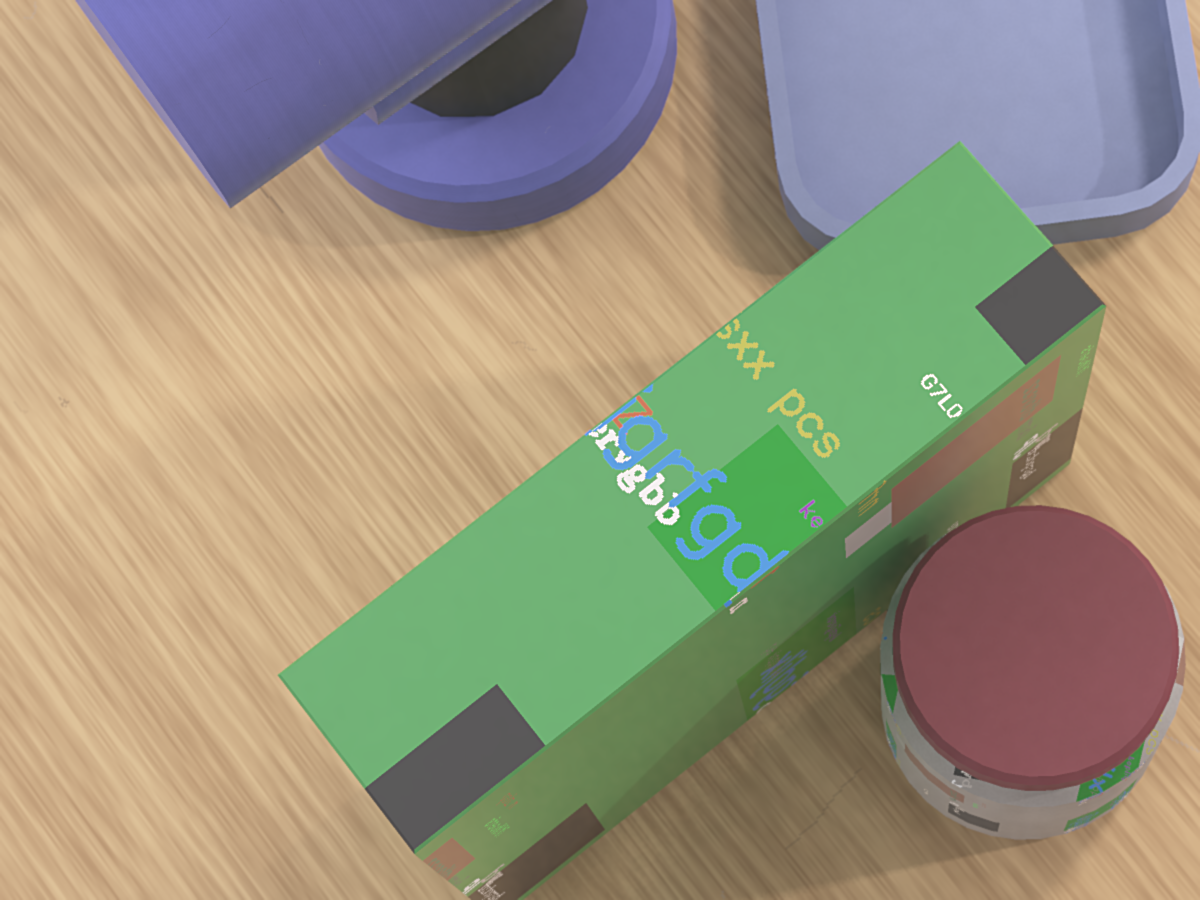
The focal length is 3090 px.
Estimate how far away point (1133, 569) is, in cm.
80.6
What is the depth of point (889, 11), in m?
0.949
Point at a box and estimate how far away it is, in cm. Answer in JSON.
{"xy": [710, 535], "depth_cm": 75.0}
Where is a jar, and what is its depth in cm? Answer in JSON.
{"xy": [1029, 671], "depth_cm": 80.2}
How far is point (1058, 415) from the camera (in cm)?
83.4
